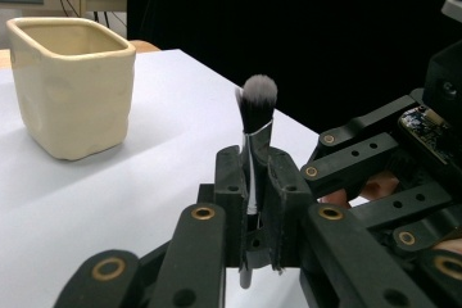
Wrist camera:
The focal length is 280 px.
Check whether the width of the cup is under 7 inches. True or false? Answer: true
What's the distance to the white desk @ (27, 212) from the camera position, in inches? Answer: about 8.4 inches
